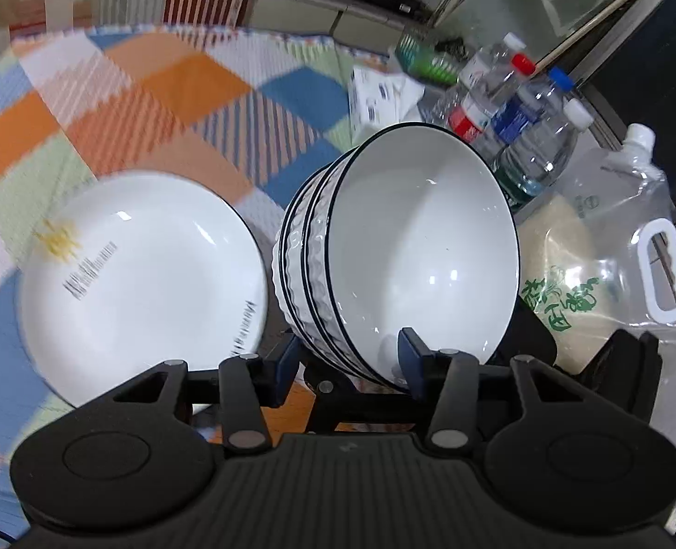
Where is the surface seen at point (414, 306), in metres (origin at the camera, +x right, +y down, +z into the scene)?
(0.041, 0.017, 0.182)

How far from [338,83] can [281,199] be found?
0.26 metres

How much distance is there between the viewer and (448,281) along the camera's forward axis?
18.2 cm

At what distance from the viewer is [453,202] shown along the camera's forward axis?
0.17m

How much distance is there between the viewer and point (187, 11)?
34.66 inches

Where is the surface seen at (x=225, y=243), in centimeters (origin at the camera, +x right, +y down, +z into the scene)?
(-9.2, -2.5, 27.1)

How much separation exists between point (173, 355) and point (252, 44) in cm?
48.6

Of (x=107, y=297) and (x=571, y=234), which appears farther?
(x=571, y=234)

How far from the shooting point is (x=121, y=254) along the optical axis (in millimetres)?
242

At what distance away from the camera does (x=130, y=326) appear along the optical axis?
0.23 metres

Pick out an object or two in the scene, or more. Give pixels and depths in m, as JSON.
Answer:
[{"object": "bowls", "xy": [416, 251], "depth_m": 0.186}, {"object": "rice bag", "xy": [597, 269], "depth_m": 0.253}, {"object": "plate", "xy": [143, 283], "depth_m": 0.245}, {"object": "bottles", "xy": [524, 121], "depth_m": 0.319}, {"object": "desk", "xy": [166, 103], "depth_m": 0.349}, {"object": "tissue pack", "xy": [379, 94], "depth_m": 0.409}]

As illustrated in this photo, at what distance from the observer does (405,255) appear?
7.29 inches

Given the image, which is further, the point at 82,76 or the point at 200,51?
the point at 200,51

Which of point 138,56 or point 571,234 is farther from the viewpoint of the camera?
point 138,56

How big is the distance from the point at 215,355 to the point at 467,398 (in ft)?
0.67

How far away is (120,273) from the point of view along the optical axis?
0.24m

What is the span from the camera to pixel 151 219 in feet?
0.87

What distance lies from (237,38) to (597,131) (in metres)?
0.80
